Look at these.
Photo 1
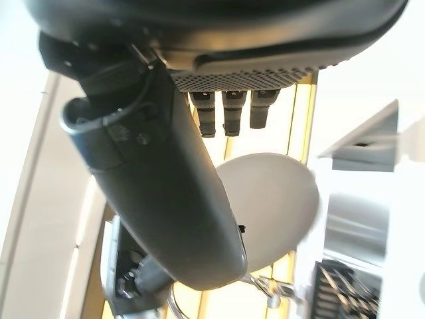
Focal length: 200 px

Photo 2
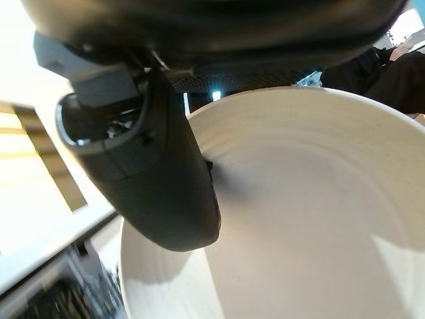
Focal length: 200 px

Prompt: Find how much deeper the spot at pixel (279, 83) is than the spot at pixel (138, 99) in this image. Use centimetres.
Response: 2.6 cm

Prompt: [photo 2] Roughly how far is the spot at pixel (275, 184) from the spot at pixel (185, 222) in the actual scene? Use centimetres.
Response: 8.1 cm

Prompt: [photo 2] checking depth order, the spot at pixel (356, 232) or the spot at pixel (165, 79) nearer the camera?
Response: The spot at pixel (165, 79)

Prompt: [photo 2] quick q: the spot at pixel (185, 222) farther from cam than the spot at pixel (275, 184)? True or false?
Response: False

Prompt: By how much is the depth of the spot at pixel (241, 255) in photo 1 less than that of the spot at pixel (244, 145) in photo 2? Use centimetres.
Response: 3.5 cm

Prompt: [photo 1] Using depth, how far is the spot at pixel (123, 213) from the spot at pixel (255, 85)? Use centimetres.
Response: 6.5 cm

